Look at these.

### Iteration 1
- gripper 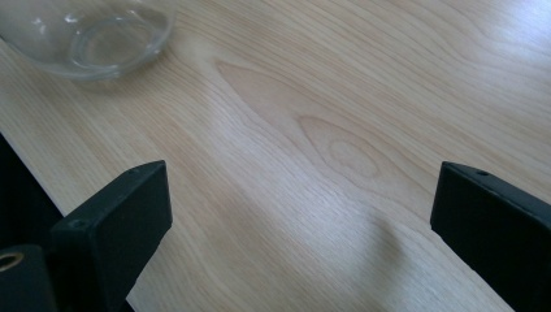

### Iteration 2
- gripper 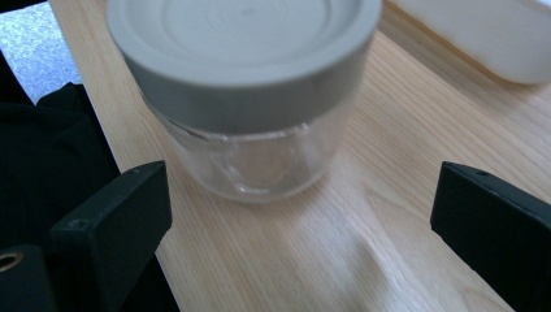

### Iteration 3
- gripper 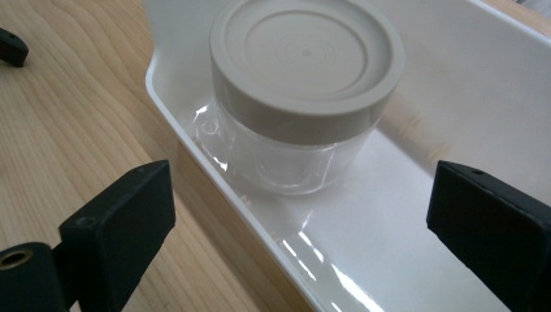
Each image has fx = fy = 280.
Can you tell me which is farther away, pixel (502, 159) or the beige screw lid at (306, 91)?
pixel (502, 159)
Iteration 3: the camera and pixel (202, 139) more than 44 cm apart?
no
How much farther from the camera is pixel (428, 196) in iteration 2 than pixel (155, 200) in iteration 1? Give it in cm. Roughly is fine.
6 cm
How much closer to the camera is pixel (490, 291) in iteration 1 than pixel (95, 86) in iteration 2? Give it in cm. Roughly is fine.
8 cm
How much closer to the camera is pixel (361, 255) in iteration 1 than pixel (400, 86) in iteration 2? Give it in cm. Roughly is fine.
7 cm
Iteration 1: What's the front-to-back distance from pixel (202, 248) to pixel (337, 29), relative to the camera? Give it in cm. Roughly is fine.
roughly 6 cm
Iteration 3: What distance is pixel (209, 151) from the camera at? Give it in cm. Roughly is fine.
roughly 19 cm
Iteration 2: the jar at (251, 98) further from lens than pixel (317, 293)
no
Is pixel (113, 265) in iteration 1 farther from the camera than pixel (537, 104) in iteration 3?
no
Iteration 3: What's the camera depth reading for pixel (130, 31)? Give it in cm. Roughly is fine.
roughly 24 cm
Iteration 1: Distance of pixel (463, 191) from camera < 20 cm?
yes
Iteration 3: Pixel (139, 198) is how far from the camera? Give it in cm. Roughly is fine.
roughly 7 cm
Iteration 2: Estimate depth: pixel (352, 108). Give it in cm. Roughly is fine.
roughly 17 cm
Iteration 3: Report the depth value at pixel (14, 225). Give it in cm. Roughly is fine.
roughly 16 cm
